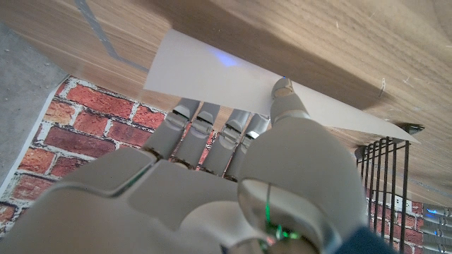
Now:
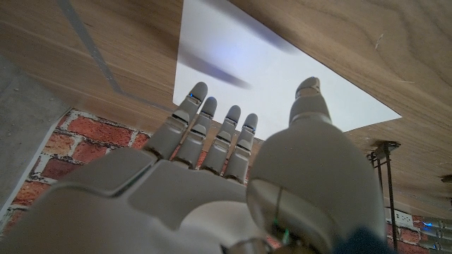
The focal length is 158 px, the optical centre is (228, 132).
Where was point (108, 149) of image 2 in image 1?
[109, 120]
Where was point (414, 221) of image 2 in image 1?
[413, 207]
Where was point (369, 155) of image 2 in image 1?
[382, 140]
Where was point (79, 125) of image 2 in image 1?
[78, 94]
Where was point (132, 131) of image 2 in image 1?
[133, 103]
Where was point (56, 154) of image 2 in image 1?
[57, 123]
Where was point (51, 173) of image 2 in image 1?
[54, 141]
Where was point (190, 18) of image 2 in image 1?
out of view
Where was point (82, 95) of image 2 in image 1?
[77, 60]
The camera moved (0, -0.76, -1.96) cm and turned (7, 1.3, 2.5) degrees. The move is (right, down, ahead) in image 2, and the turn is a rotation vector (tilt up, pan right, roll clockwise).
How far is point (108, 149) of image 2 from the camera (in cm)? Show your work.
Match in image 1: (109, 120)
Lens distortion: small
Without the rotation = (109, 120) rotated by (-7, -1.3, -2.5) degrees = (103, 145)
Shift in x = 103 - 108 = -5 px, too small to triangulate
Depth ≈ 51.7 cm
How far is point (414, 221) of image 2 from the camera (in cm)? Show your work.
Match in image 1: (413, 207)
Lens distortion: small, but non-square pixels can throw off triangulation
Depth ≈ 79.6 cm
